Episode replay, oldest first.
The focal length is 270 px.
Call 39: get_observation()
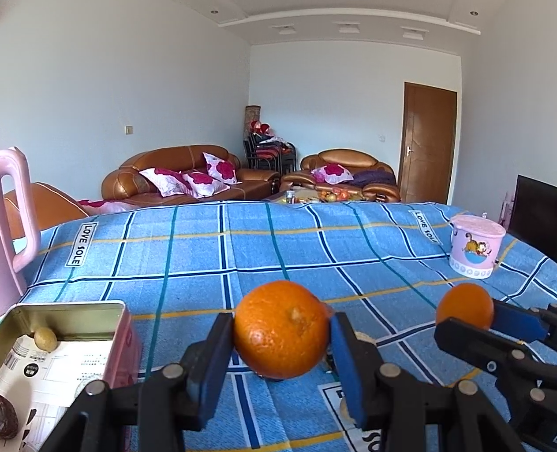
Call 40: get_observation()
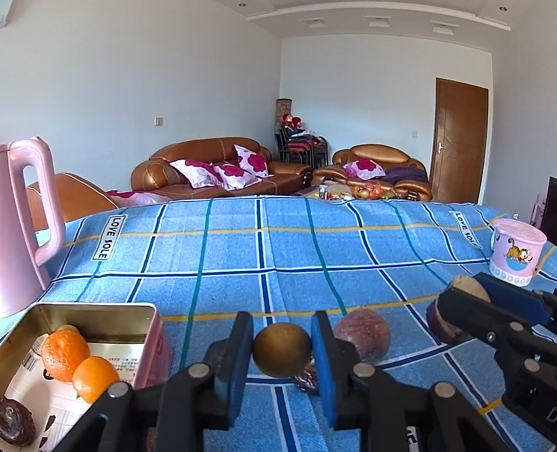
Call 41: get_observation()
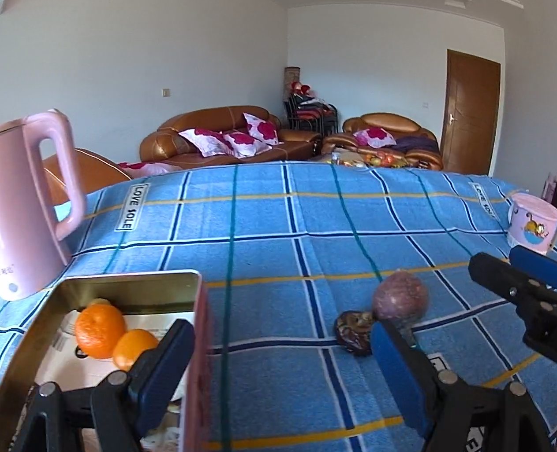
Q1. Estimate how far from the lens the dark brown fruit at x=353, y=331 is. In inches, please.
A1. 7.1

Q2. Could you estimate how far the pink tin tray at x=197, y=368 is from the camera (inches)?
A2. 5.3

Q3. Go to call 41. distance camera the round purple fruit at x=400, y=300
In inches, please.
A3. 7.2

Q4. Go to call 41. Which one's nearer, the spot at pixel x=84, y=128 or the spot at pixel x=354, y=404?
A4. spot at pixel x=354, y=404

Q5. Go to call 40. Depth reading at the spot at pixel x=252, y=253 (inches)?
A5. 13.8

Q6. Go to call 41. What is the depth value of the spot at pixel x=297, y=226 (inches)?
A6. 13.5

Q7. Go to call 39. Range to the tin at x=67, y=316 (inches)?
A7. 7.5

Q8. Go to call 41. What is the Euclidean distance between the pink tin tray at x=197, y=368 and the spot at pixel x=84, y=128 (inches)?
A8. 94.0

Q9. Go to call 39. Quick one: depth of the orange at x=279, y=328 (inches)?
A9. 4.0

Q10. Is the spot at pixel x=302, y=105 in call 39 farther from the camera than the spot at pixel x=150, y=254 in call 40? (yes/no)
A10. Yes.

